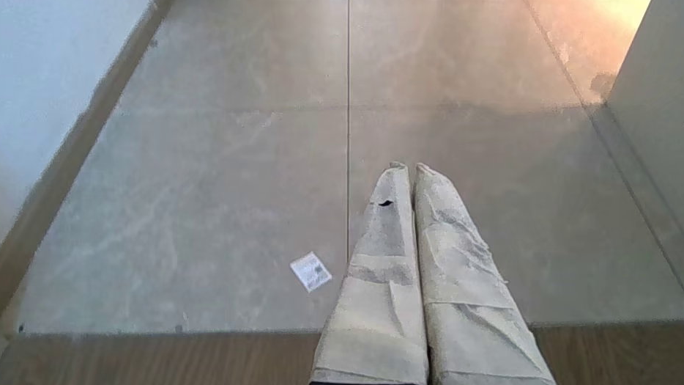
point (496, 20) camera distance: 60.4 in.
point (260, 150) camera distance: 44.0 in.
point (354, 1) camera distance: 64.7 in.
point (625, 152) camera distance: 42.5 in.
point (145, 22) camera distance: 57.1 in.
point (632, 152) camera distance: 42.4 in.
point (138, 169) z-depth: 42.4 in.
